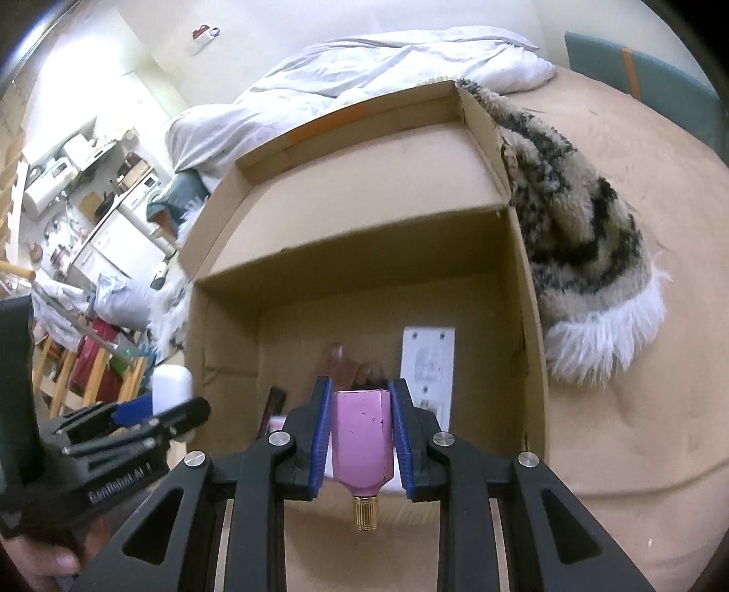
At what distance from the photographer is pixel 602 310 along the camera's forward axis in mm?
168

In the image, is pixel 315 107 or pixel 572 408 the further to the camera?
pixel 315 107

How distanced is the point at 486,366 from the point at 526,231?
0.424 feet

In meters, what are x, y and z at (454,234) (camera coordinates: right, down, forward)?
(0.061, -0.055, 0.177)

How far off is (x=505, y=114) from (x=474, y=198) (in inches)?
6.05

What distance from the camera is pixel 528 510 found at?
4.5cm

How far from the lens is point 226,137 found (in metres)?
0.433

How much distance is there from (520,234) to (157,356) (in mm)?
1885

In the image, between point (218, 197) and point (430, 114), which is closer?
point (430, 114)

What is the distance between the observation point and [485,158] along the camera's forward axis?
17.3cm

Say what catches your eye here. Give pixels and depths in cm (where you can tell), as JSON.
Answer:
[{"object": "gold cap", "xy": [366, 514], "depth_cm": 8.8}, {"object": "furry patterned blanket", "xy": [579, 246], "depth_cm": 19.7}, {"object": "tan bed cover", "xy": [634, 425]}]

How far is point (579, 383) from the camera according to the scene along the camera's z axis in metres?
0.175

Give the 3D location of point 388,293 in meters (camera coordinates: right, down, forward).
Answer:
(0.025, -0.022, 0.271)

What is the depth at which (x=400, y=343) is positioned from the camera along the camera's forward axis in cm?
25.5

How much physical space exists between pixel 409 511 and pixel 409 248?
216 mm

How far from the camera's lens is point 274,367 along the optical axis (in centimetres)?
30.6

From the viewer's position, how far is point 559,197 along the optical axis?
0.183 meters

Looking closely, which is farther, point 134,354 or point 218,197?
point 134,354
